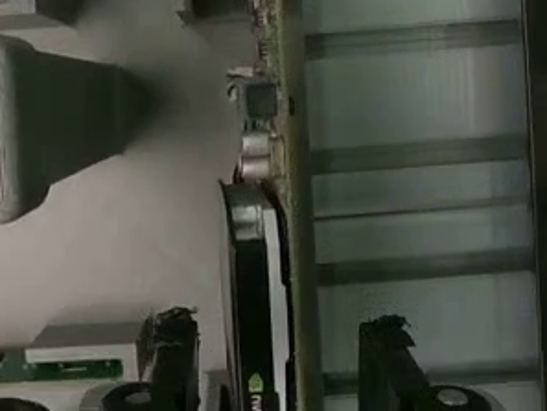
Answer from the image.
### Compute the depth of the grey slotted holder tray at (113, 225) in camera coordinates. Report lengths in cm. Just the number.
25.0

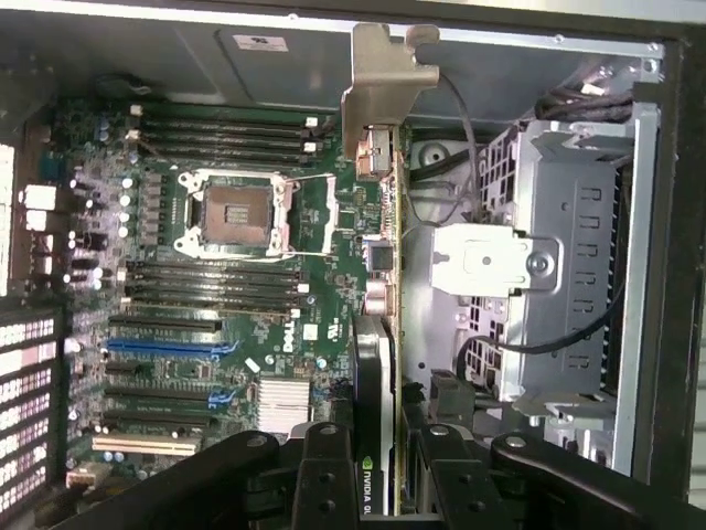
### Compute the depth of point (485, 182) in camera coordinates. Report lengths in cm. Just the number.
36.1

